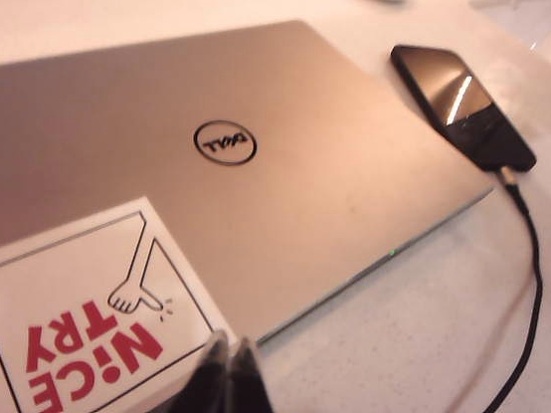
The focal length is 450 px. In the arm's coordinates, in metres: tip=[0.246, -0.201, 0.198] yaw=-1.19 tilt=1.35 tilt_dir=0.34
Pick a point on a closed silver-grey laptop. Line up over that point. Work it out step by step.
Closed silver-grey laptop: at (198, 164)
Where the gripper would land: below the image
Error right in the image ≈ -0.021 m
Error up in the image ≈ 0.157 m
Image right, in the arm's axes = (cos(yaw), sin(yaw)) = (cos(-1.19), sin(-1.19)) = (0.372, -0.928)
Image up, in the arm's axes = (-sin(yaw), cos(yaw)) = (0.928, 0.372)
Move = error right × image right + error up × image up = -0.021 × (0.372, -0.928) + 0.157 × (0.928, 0.372) = (0.138, 0.078) m
New position = tip + move = (0.246, -0.201) + (0.138, 0.078) = (0.384, -0.123) m
Length of the move = √(0.138² + 0.078²) = 0.159 m
Lined up to begin with (within 0.02 m)? 0.159 ≥ 0.02, so no
